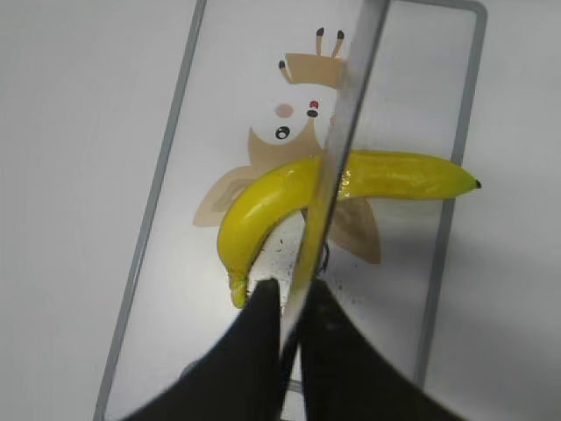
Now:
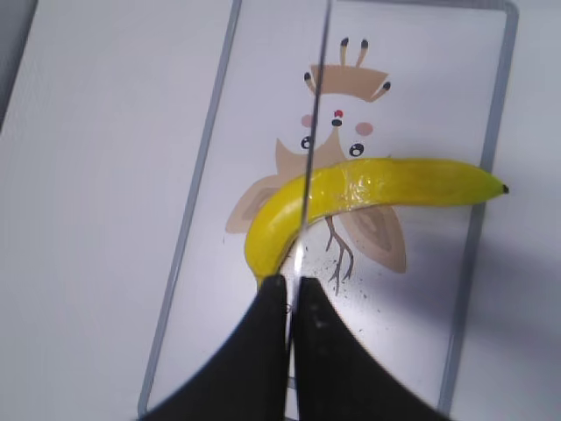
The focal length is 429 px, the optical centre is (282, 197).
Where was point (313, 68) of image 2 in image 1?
[288, 57]
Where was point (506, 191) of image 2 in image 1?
[478, 186]
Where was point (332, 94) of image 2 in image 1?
[308, 84]
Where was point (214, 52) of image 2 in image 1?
[180, 32]
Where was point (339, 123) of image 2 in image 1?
[315, 114]
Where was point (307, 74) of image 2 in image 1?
[281, 62]
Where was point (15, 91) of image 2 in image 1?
out of view
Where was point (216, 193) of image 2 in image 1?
[184, 184]
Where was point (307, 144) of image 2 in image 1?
[282, 134]
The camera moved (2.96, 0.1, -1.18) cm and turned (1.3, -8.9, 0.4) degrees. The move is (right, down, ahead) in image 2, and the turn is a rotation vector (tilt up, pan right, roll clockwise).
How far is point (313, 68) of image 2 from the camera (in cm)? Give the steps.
Match in image 1: (288, 57)
Lens distortion: small
With the camera's turn undone = (288, 57) rotated by (-1.3, 8.9, -0.4) degrees = (354, 66)
Parallax in x = 354 - 313 = 41 px
Pixels from centre = 354 - 282 = 72 px
Depth = (focal length * move right - pixels from centre * move ahead) / parallax = (429 * 2.96 - 72 * (-1.18)) / 41 = (1269.84 - (-84.96)) / 41 = 1354.8 / 41 = 33.0 cm
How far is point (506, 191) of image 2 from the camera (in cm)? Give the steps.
Match in image 1: (478, 186)
Lens distortion: small
With the camera's turn undone = (478, 186) rotated by (-1.3, 8.9, -0.4) degrees = (565, 193)
Parallax in x = 565 - 506 = 59 px
Pixels from centre = 565 - 282 = 283 px
Depth = (focal length * move right - pixels from centre * move ahead) / parallax = (429 * 2.96 - 283 * (-1.18)) / 59 = (1269.84 - (-333.94)) / 59 = 1603.78 / 59 = 27.2 cm
